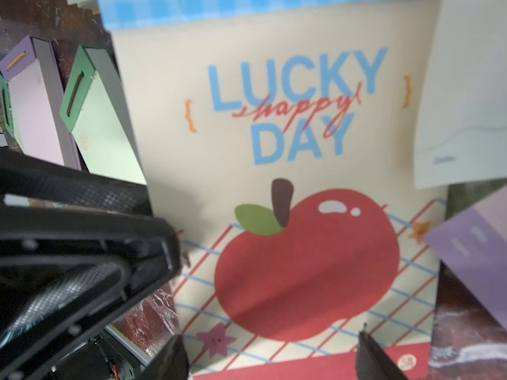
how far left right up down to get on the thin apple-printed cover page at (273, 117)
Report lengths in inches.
Right by 0.0 inches, then up by 2.9 inches
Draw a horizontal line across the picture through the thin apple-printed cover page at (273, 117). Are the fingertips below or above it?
Below
